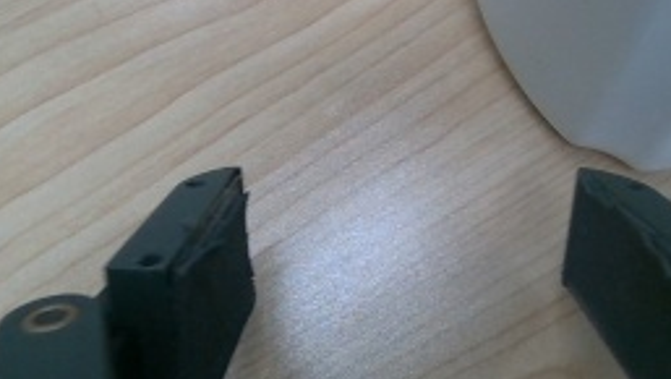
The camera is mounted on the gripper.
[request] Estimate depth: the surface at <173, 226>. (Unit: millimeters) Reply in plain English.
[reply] The depth of the surface at <173, 226> is 79mm.
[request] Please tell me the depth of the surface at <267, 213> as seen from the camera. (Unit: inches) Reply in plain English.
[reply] The surface at <267, 213> is at a depth of 4.8in.
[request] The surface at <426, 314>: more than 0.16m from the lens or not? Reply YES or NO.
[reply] NO
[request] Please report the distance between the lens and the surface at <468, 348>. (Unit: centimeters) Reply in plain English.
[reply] From the viewpoint of this photo, the surface at <468, 348> is 10.8cm away.
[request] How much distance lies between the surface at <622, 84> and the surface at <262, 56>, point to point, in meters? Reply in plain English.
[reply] distance from the surface at <622, 84> to the surface at <262, 56> is roughly 0.081m
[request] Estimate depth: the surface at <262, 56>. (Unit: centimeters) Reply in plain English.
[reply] From where the picture was taken, the surface at <262, 56> is about 14.0cm away.
